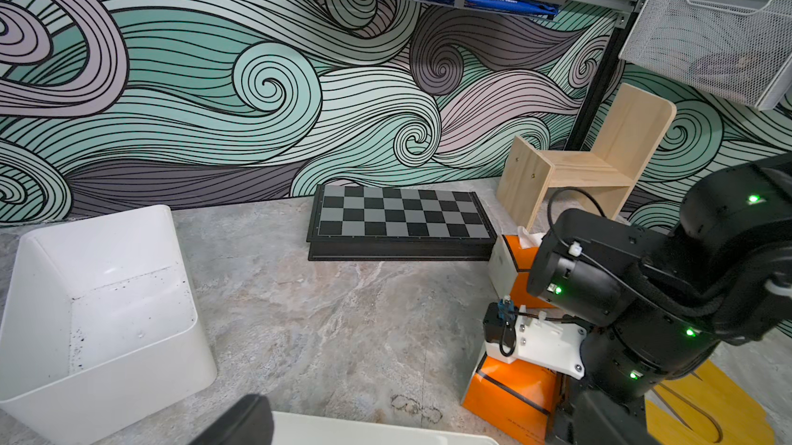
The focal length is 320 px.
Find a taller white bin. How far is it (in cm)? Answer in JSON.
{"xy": [98, 323], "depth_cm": 37.1}
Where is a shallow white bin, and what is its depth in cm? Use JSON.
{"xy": [382, 435], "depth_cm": 25.2}
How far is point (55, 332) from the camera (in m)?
0.332
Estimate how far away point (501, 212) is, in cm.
67.9
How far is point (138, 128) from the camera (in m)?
0.488
